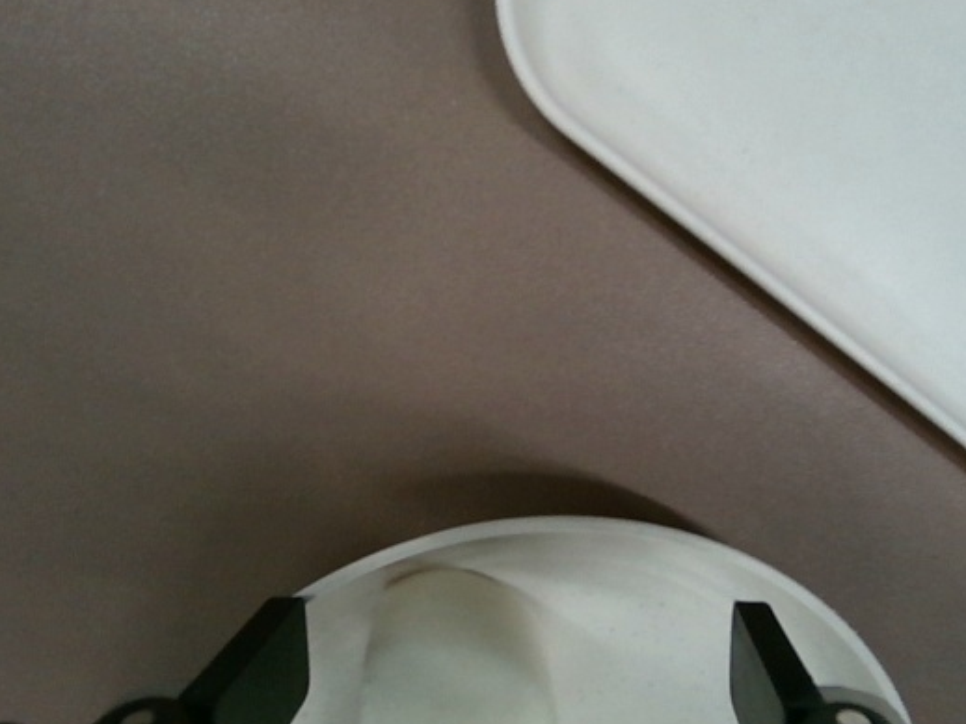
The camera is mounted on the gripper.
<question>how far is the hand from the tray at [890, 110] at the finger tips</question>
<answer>0.149m</answer>
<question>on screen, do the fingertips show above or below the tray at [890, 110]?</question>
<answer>below</answer>
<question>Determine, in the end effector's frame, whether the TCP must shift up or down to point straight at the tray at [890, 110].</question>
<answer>up</answer>
